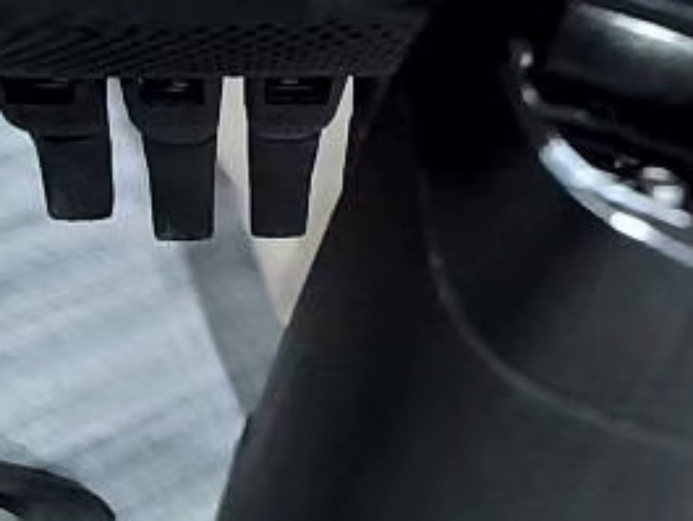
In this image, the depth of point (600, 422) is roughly 0.06m.
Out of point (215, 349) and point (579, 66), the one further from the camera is point (215, 349).
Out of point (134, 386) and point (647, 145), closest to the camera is point (647, 145).
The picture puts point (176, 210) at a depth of 0.17m.
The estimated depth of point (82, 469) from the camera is 0.60m.
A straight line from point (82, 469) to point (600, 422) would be 0.60m long.
